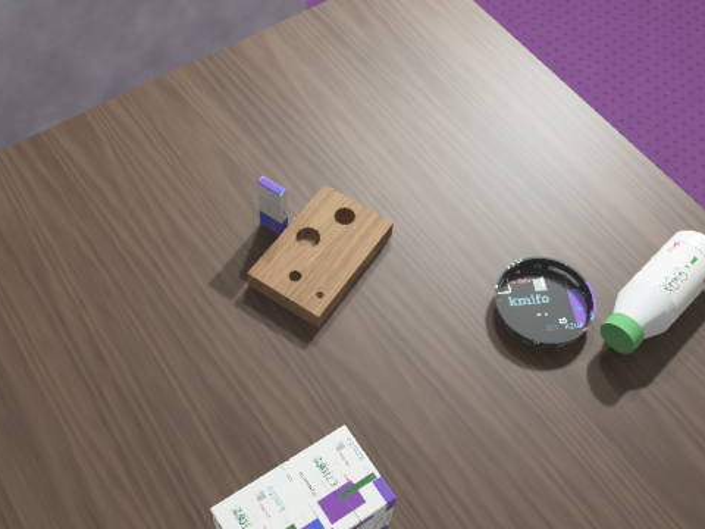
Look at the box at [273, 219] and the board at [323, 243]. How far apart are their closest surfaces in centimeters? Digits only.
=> 0.5
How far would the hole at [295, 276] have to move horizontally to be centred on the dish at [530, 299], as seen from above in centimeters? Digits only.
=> 20.1
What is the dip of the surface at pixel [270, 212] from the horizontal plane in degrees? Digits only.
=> 90
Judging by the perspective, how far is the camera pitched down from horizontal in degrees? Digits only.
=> 58
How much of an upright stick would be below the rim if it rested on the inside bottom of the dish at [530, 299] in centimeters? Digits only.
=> 1.1
